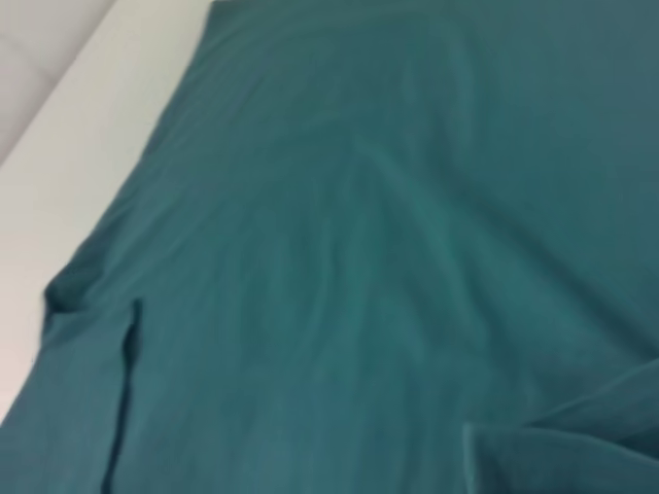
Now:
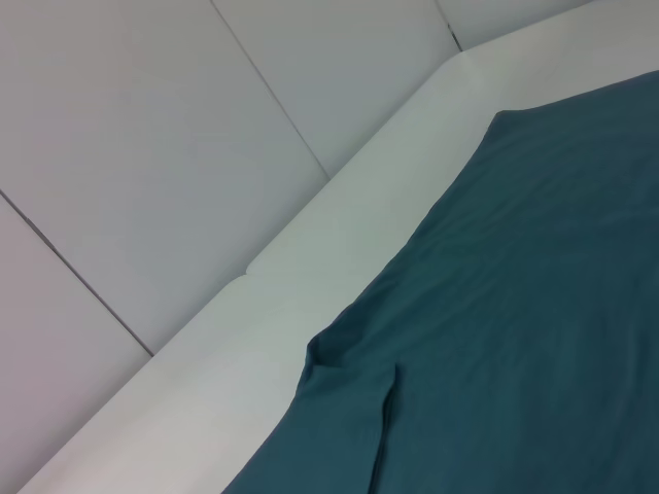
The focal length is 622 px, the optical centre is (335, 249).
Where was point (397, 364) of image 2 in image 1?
[136, 299]
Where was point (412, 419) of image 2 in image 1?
[151, 353]
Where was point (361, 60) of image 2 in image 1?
out of view
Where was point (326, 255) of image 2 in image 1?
[59, 180]
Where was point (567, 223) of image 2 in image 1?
[279, 129]
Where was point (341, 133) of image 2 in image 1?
[57, 28]
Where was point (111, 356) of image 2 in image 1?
out of view
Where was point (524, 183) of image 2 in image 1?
[242, 85]
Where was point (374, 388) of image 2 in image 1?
[114, 328]
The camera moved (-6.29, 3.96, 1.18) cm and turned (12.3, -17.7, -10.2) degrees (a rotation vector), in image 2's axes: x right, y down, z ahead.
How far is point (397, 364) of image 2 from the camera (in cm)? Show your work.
In image 1: (136, 299)
Lens distortion: small
Without the rotation = (136, 299) rotated by (-12.3, 17.7, 10.2) degrees = (314, 413)
Parallax in x = 314 - 397 = -83 px
Pixels from centre = 314 - 335 = -21 px
Depth = (focal length × move right - pixels from centre × move ahead) / parallax = (622 × (-6.29) - (-21) × 1.18) / (-83) = (-3912.38 - (-24.78)) / (-83) = -3887.6 / (-83) = 46.8 cm
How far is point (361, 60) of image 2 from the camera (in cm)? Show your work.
In image 1: out of view, so can't triangulate
Estimated depth ≈ 101.6 cm
